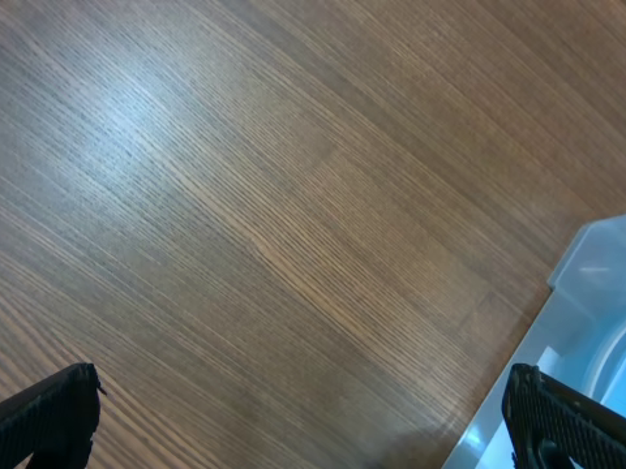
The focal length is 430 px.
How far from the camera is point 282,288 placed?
0.976 feet

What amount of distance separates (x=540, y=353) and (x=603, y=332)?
46 millimetres

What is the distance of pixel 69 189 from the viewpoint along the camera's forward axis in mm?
273

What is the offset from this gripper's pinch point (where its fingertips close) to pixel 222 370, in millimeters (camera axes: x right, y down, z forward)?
(-59, 58, 190)

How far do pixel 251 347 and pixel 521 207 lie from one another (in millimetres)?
237

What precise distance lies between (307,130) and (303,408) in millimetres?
198

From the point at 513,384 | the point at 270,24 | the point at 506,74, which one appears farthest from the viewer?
the point at 506,74

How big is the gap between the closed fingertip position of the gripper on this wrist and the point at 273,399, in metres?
0.213

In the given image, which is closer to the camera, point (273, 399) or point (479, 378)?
point (273, 399)

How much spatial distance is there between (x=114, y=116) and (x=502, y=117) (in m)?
0.294

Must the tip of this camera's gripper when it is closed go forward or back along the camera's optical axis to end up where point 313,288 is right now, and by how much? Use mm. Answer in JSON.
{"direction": "forward", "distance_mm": 207}

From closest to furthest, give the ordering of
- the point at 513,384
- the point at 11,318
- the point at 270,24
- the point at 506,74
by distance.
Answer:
the point at 513,384
the point at 11,318
the point at 270,24
the point at 506,74

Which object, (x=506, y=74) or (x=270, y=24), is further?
(x=506, y=74)

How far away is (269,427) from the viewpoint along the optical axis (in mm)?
289

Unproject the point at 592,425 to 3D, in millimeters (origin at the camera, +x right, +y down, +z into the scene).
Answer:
(45, 31, 68)

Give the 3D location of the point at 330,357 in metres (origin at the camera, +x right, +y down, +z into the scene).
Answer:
(0.012, 0.088, 0.301)

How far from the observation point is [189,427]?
0.914 ft

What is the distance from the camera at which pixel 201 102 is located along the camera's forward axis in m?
0.295

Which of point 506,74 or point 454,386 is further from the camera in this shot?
point 506,74

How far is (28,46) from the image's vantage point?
273 mm

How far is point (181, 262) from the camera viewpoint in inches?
11.20

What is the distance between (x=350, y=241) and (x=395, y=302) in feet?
0.187

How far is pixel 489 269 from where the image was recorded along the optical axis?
1.089ft

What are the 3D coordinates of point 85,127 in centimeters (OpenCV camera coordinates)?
(-15.1, -7.2, 27.7)

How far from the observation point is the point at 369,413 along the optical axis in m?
0.304

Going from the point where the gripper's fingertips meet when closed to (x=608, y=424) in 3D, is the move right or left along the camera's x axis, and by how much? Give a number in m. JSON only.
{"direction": "right", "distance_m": 0.049}

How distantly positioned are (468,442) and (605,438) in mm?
290
